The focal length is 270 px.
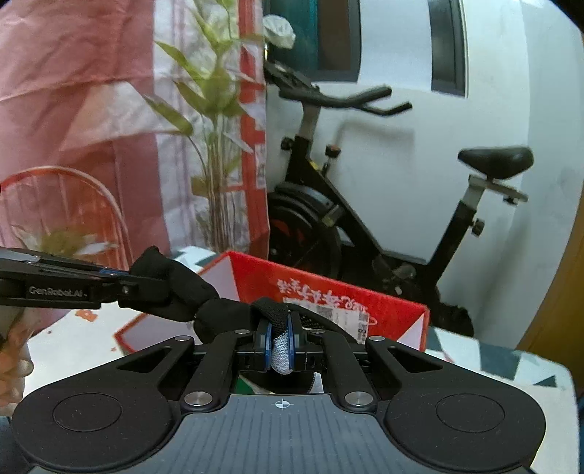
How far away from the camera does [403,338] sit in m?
0.32

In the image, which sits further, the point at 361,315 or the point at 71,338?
the point at 71,338

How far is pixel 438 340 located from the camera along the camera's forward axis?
16.65 inches

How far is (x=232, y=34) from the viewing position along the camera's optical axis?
569 millimetres

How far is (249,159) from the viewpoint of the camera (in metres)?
0.81

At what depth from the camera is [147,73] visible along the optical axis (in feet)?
1.45

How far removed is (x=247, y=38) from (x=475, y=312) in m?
1.42

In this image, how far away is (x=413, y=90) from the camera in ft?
2.71

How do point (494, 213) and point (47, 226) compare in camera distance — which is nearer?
point (47, 226)

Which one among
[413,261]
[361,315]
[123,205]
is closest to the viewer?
[361,315]

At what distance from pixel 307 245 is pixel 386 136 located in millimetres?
558

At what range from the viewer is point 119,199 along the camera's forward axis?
507 millimetres

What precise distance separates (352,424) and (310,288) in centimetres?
33.0

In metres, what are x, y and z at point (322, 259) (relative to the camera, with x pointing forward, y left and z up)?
(1.020, -0.163, -0.015)

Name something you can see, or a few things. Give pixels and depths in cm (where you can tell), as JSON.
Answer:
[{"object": "red box", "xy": [328, 291], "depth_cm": 36.5}, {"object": "exercise bike", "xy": [328, 204], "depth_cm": 93.0}, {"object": "sock", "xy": [218, 310]}, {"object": "pink printed curtain", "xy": [73, 109], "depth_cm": 34.5}]

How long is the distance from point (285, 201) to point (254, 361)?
0.95 meters

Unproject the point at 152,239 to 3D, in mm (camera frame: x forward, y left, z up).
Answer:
(620, 312, 39)

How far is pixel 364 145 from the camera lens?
1041 mm
